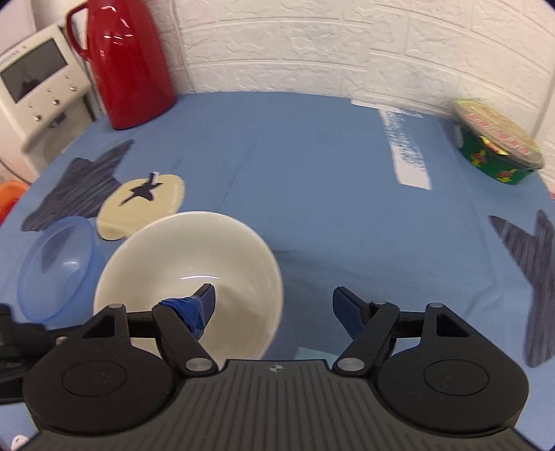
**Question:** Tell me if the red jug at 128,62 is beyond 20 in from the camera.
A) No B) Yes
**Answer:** A

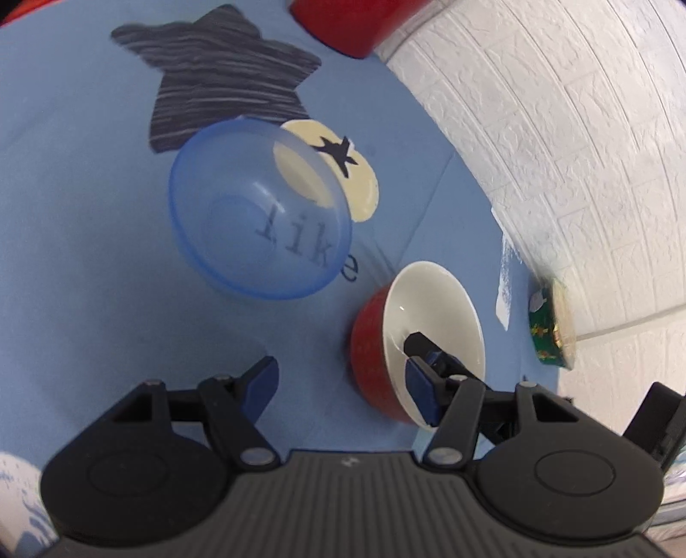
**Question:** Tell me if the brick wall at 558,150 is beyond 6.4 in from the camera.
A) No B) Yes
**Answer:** B

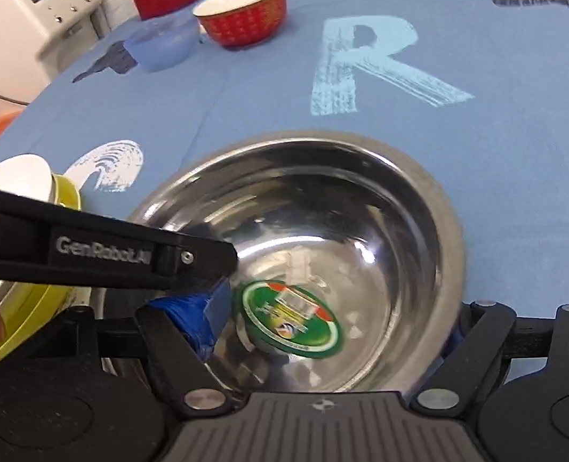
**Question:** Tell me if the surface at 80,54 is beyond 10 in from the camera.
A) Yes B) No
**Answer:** A

